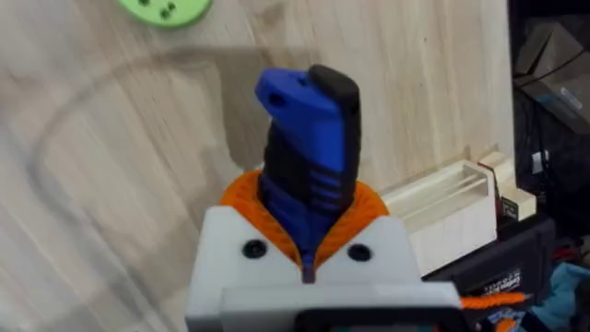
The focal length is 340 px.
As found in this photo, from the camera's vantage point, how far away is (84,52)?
0.303 metres

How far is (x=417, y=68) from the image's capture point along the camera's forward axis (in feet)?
1.355

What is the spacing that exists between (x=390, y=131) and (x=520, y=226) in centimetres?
24.6

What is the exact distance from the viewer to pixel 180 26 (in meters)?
0.310

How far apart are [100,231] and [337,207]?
0.301m

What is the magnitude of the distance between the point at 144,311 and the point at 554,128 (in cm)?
196.0

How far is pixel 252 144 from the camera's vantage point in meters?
0.377

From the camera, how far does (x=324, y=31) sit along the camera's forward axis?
365 mm

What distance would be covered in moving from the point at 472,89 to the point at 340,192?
0.369 m

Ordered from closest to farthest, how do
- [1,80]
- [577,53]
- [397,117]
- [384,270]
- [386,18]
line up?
[384,270] → [1,80] → [386,18] → [397,117] → [577,53]

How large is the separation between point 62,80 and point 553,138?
2.041 m

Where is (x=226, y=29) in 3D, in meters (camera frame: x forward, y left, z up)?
(0.333, 0.072, 0.130)

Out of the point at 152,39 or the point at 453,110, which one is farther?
the point at 453,110

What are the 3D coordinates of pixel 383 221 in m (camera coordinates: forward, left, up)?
(0.161, -0.040, -0.029)

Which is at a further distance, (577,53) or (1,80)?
(577,53)

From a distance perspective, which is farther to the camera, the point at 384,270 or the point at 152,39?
the point at 152,39

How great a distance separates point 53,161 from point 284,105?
28.5 centimetres

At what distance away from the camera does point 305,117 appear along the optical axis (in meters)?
0.149

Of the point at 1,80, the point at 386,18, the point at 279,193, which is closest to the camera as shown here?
the point at 279,193

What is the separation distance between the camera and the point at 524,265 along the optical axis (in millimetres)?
499

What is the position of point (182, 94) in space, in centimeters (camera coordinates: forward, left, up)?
(33.8, 11.7, 6.7)

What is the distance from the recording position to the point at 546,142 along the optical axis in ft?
5.535

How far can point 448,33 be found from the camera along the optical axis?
41.2cm
